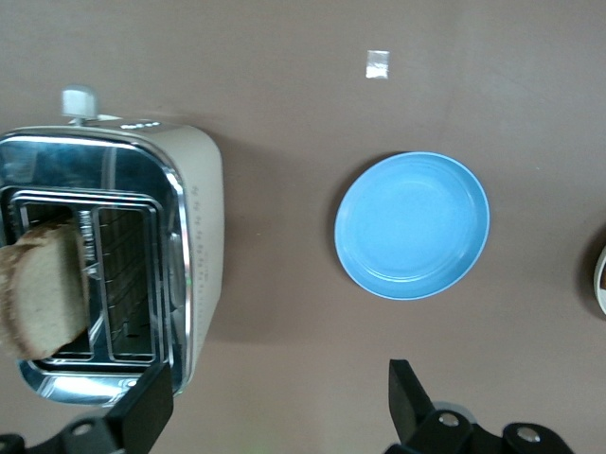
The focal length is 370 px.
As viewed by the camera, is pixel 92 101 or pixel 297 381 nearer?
pixel 92 101

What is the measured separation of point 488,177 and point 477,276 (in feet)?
0.468

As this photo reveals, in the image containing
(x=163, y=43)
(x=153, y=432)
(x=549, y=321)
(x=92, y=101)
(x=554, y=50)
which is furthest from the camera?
(x=549, y=321)

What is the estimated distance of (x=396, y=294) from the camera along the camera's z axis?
19.70 inches

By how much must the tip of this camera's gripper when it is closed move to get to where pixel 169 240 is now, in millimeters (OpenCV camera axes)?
(-97, -55, 123)

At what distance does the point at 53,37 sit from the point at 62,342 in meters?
0.323

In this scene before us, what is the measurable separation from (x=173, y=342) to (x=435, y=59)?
41.2cm

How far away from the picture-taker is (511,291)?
1.741ft

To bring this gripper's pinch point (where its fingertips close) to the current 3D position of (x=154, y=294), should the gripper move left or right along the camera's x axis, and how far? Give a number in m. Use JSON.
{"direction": "left", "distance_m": 0.115}

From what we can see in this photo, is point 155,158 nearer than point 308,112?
Yes

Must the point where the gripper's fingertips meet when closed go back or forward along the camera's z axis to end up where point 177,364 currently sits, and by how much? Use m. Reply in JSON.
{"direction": "forward", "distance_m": 0.164}

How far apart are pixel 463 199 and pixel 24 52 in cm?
53.4

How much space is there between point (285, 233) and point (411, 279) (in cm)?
18.3

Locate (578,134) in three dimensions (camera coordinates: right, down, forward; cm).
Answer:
(34.6, -12.3, 46.2)

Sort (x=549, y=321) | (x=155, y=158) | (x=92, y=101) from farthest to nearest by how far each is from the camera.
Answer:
1. (x=549, y=321)
2. (x=92, y=101)
3. (x=155, y=158)

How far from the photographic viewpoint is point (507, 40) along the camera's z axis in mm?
421

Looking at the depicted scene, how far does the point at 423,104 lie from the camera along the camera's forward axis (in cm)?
43.9

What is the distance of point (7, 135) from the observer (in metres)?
0.255

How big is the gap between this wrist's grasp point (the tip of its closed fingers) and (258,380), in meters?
0.429

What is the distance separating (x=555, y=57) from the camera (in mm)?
430

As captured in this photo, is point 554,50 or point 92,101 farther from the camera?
point 554,50

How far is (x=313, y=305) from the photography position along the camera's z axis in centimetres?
51.8

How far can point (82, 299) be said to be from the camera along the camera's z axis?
31.9cm

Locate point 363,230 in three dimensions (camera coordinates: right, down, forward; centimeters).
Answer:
(7.4, -0.1, 47.7)

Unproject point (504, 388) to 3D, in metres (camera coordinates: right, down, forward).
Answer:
(0.321, 0.255, 0.589)

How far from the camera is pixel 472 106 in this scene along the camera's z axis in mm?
442

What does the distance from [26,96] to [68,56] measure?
0.223ft
